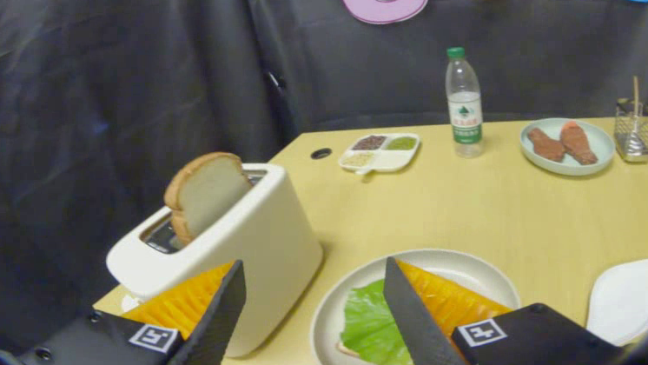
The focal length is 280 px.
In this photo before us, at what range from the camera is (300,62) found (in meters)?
0.961

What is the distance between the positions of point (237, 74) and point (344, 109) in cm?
41.2

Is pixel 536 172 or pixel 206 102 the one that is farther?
pixel 206 102

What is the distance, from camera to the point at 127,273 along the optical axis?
0.191 meters

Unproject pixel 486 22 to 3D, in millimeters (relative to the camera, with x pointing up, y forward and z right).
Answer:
(503, 583, 468)

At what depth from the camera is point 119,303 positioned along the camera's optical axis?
15.30 inches

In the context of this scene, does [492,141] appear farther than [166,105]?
No

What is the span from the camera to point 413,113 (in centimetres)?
89.6

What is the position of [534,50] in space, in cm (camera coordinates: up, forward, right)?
(40.3, 55.4, 60.2)

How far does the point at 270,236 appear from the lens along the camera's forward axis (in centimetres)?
27.6

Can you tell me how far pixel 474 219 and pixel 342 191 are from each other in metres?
0.267

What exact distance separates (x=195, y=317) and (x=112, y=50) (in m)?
0.842

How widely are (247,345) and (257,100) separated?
90.5 cm

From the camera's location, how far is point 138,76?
2.067 ft

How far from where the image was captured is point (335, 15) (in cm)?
80.8

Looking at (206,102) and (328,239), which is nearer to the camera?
(328,239)

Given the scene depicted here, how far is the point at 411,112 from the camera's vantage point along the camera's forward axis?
0.898 metres
